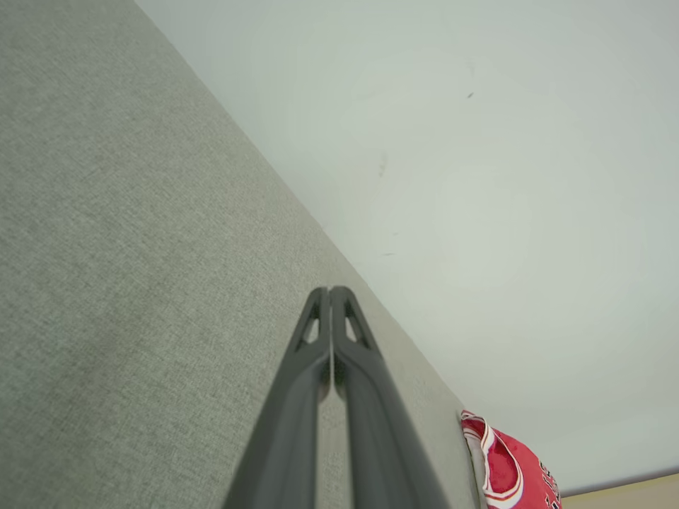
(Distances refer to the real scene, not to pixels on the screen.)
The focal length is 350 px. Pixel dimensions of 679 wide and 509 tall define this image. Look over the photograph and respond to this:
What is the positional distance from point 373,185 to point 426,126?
0.13 m

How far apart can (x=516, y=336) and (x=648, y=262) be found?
300 millimetres

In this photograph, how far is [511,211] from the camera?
658 mm

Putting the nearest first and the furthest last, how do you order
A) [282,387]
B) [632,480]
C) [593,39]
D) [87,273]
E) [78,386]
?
[282,387] < [78,386] < [87,273] < [593,39] < [632,480]

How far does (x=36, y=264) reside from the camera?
0.13 m

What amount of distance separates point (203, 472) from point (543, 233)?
71.6cm

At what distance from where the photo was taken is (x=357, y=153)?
0.60 metres

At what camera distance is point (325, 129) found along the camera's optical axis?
58.1cm

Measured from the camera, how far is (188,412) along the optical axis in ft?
0.50

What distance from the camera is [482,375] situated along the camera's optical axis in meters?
0.90

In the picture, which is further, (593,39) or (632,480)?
(632,480)

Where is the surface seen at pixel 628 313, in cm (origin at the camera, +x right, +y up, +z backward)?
(65.1, -13.3, -78.1)

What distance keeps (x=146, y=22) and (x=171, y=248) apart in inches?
10.35

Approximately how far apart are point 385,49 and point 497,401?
921 mm

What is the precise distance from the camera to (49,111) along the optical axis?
169mm

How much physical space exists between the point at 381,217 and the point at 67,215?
0.56 m

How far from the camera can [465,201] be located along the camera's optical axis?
0.65m

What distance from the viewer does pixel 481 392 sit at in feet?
3.08

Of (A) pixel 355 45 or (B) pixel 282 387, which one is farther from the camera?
(A) pixel 355 45

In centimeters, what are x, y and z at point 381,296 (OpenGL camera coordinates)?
(9.3, -9.4, -76.8)

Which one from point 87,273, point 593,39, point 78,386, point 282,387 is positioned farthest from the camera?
point 593,39

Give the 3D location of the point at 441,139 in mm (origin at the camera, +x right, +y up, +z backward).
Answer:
(170, 192, -589)

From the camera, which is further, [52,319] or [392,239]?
[392,239]
